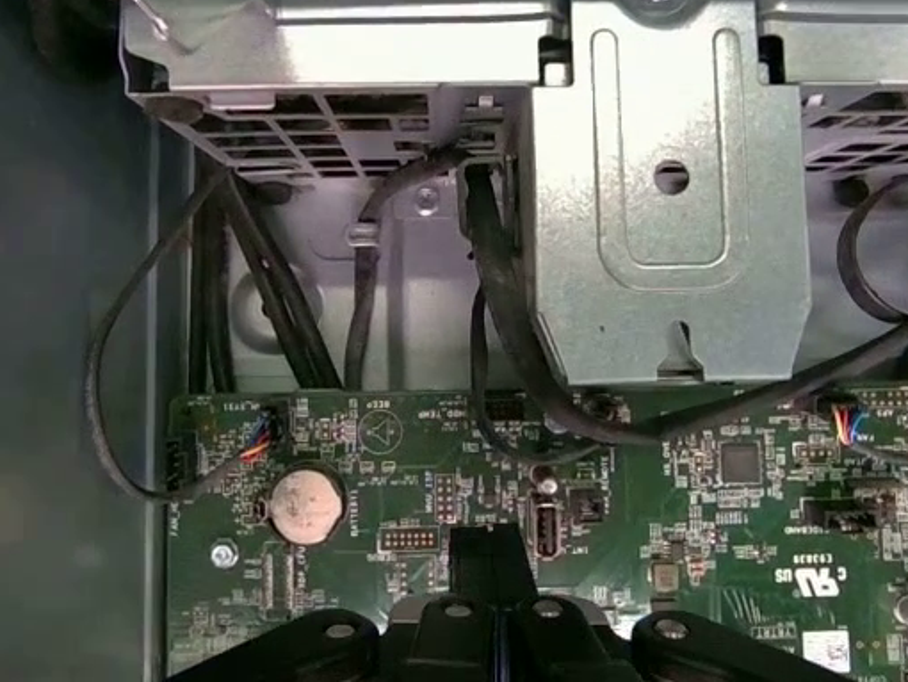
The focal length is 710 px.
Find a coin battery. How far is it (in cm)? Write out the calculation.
Position in the image: (308, 504)
Opposite edges: (283, 538), (327, 473)
Apparent size = sqrt((327 - 283)^2 + (538 - 473)^2) = 78 px
Actual size: about 2.1 cm
Distance from the camera = focal length * actual size / apparent size = 710 * 2.1 / 78 = 19.1 cm
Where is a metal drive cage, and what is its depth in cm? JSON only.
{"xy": [648, 129], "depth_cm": 12.4}
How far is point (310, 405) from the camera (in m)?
0.201
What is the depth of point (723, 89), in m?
0.125
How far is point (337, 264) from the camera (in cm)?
22.1
